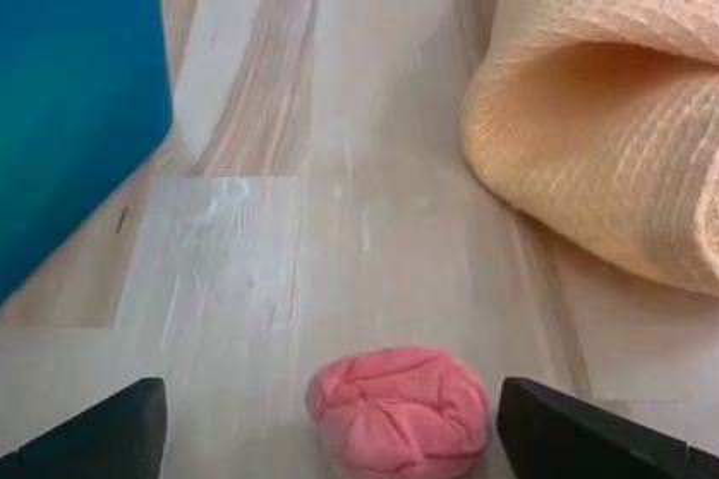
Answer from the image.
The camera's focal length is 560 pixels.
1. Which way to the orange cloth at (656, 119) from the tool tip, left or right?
Looks like right.
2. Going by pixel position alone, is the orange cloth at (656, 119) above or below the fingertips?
The orange cloth at (656, 119) appears above the fingertips in the image.
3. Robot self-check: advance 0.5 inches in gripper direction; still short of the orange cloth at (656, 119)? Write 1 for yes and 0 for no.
1
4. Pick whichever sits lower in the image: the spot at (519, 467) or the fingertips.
In the image, the spot at (519, 467) appears lower than the fingertips.
